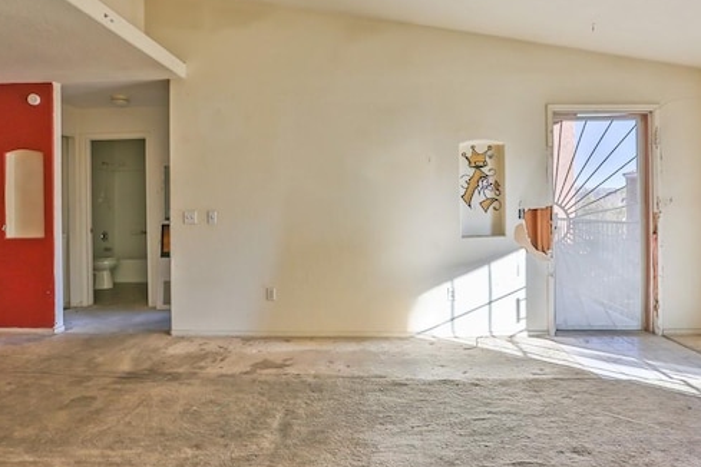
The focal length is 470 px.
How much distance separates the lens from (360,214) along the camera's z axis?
14.1 ft

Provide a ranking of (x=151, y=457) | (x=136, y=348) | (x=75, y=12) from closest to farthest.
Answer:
(x=151, y=457), (x=75, y=12), (x=136, y=348)

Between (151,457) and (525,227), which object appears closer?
(151,457)

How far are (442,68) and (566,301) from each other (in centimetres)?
247

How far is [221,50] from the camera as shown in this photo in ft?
14.0

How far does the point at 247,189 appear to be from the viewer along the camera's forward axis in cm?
433

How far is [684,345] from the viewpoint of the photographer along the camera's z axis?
13.0 ft

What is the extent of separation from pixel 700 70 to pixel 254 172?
4120 millimetres

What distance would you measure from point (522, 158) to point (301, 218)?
208 cm

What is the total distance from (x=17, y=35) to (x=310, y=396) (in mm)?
3158

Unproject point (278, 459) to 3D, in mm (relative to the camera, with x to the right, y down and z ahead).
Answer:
(-339, 1065, 2265)

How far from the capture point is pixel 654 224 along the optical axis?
425cm

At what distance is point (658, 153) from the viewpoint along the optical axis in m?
4.19

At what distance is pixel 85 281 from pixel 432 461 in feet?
16.5

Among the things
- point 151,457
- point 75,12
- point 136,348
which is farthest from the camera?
point 136,348

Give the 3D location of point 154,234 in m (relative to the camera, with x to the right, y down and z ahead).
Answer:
(-2.34, 0.00, 5.60)

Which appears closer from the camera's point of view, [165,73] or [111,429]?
[111,429]

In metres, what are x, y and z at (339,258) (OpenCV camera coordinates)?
(-0.10, 0.23, 4.32)

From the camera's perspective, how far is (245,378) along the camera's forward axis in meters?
3.30

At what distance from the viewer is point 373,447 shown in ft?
7.73

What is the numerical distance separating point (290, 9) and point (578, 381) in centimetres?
383

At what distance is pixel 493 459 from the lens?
2259 millimetres

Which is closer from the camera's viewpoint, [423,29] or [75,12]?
[75,12]
